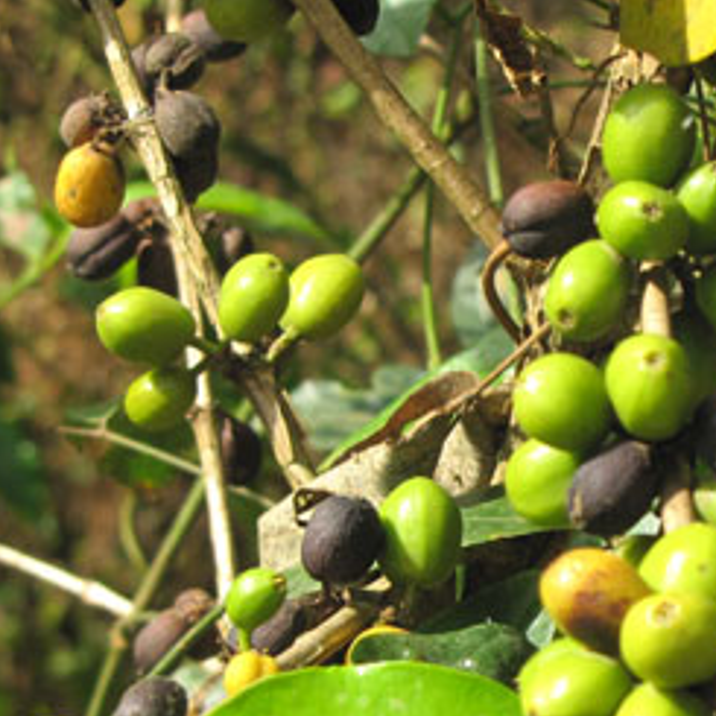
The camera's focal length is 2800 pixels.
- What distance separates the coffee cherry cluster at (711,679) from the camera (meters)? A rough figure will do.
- 0.33 meters
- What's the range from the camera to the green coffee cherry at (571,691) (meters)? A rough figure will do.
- 0.33 meters
